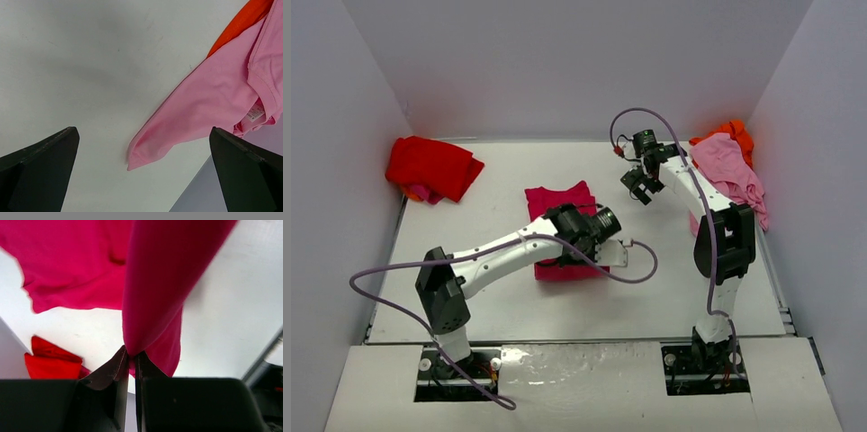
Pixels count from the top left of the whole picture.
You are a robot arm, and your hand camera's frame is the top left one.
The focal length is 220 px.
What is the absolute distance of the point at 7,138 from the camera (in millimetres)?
228

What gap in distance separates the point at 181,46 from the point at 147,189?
253mm

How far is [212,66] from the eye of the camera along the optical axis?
1.002 ft

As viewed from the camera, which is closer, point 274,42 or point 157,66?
point 157,66

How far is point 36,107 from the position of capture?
0.744 feet

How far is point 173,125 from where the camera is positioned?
30.7cm

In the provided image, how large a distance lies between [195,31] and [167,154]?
0.658 feet

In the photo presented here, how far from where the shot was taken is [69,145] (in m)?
0.135

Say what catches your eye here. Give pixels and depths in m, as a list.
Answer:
- orange t-shirt [245,18]: 0.295 m
- pink t-shirt [228,85]: 0.325 m

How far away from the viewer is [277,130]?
16.50 inches

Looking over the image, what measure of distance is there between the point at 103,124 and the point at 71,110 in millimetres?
47

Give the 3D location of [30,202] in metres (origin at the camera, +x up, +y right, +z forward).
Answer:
(-0.039, -0.045, 0.091)

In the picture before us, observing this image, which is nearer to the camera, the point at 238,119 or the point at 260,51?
the point at 260,51

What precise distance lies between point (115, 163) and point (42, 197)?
225 mm

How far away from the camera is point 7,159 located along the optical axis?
0.092 metres

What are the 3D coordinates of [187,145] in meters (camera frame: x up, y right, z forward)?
(-0.068, 0.080, 0.383)

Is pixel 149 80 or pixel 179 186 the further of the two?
pixel 179 186

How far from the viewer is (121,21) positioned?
22.3 centimetres
